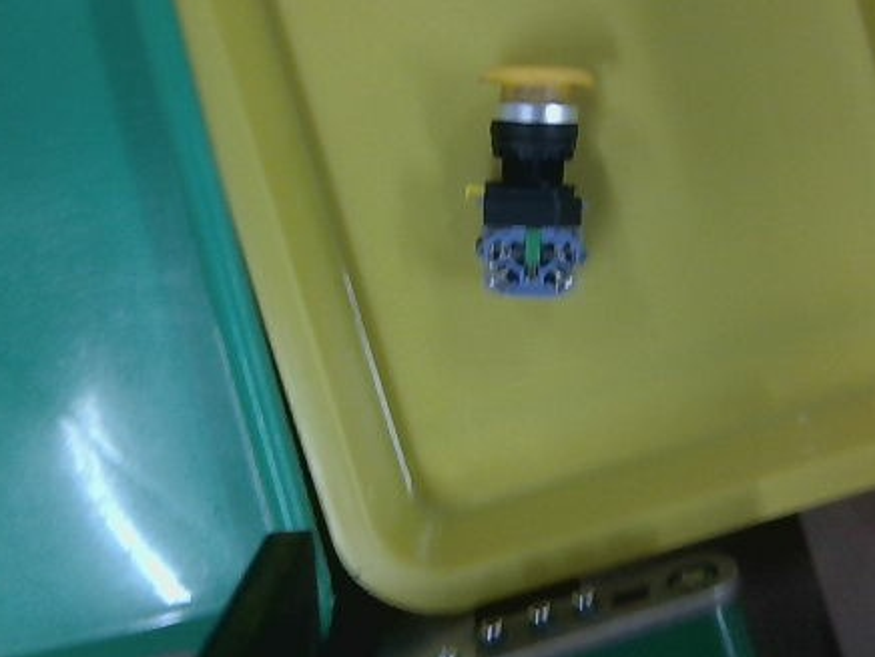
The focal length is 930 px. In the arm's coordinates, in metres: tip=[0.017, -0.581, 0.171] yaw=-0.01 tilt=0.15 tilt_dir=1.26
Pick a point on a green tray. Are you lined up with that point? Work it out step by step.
Green tray: pixel (91, 465)
Going straight down, the gripper lands at: (539, 389)
Gap right in the picture: about -0.158 m
Gap up in the picture: about -0.023 m
Picture right, in the arm's axes = (cos(yaw), sin(yaw)) = (cos(-0.01), sin(-0.01)) = (1.000, -0.010)
Picture up, in the arm's axes = (-sin(yaw), cos(yaw)) = (0.010, 1.000)
Move = gap right * picture right + gap up * picture up = -0.158 * (1.000, -0.010) + (-0.023) * (0.010, 1.000) = (-0.158, -0.021) m
Target = tip + move = (0.017, -0.581) + (-0.158, -0.021) = (-0.141, -0.602) m
Distance to move = sqrt((-0.158)^2 + (-0.021)^2) = 0.159 m
Lined up (within 0.02 m)? 0.159 >= 0.02, so no
